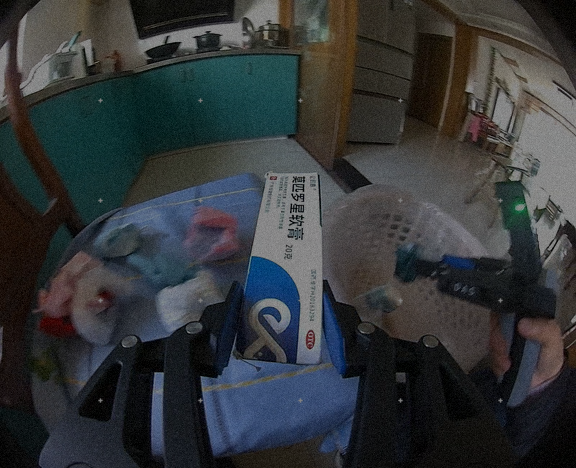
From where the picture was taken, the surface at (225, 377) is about 176 mm away.
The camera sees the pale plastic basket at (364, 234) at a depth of 338 mm.
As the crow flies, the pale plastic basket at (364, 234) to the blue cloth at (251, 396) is 280 mm.
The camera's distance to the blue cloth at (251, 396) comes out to 163 mm.
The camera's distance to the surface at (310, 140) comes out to 1582 mm.
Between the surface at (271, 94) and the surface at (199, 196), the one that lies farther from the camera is the surface at (271, 94).
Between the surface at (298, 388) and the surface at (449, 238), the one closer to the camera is the surface at (298, 388).
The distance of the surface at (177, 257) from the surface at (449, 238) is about 425 mm.
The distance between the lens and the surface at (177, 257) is 285 mm.
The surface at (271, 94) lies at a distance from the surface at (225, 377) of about 1803 mm.
